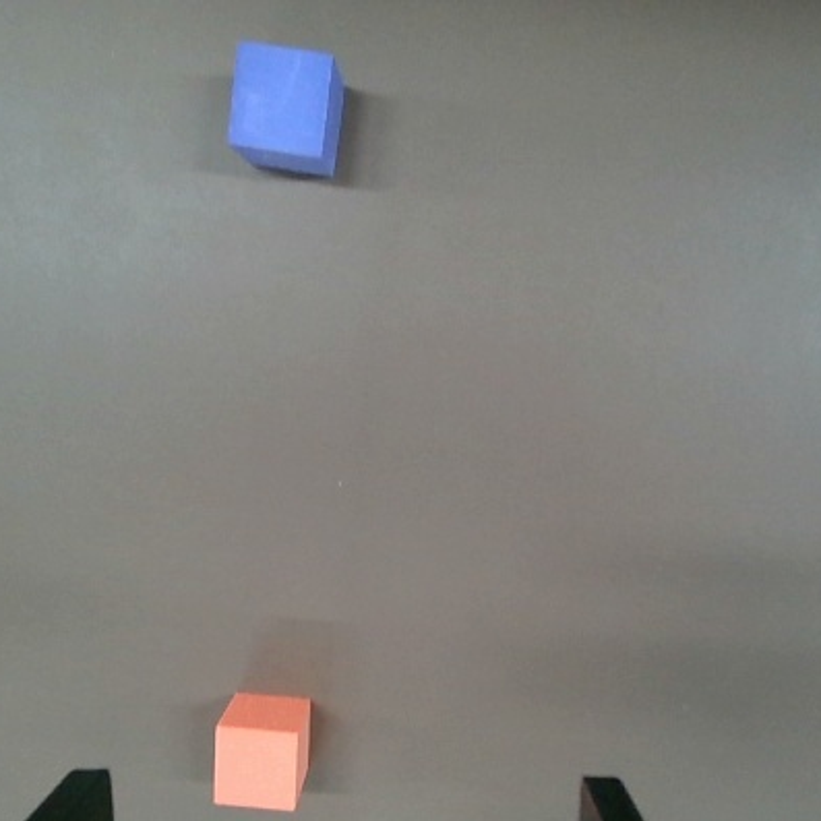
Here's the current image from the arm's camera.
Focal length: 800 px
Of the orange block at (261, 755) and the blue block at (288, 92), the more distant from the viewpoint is the orange block.
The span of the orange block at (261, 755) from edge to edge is 2.6 inches.
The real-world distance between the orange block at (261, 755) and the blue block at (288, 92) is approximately 17.5 inches.
